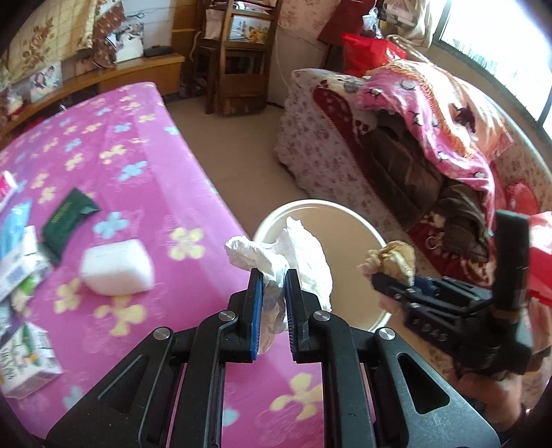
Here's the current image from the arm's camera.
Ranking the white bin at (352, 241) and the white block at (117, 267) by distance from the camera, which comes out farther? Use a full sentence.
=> Of the white bin at (352, 241) and the white block at (117, 267), the one with the larger depth is the white bin.
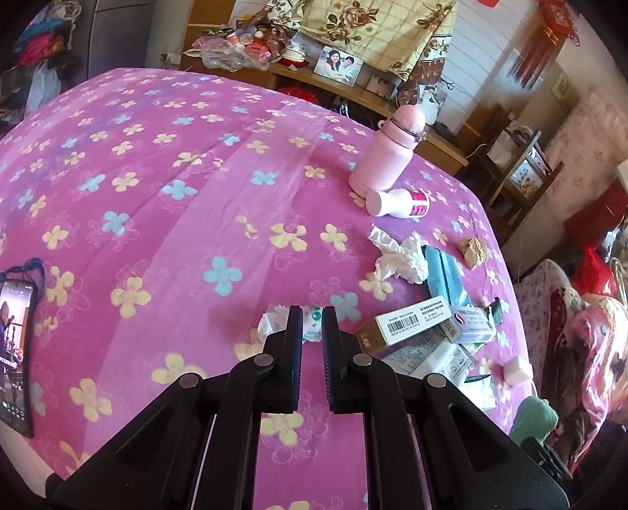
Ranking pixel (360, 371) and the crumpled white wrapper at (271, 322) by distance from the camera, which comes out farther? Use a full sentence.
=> Of pixel (360, 371) and the crumpled white wrapper at (271, 322), the one with the larger depth is the crumpled white wrapper at (271, 322).
